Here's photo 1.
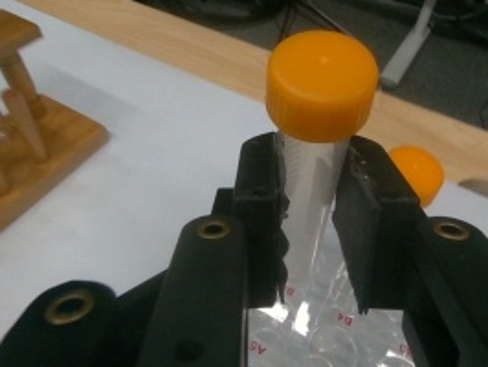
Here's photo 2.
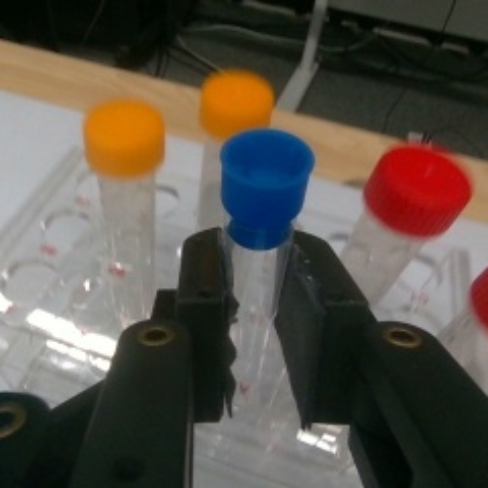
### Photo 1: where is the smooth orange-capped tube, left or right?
right

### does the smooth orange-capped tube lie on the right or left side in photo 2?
left

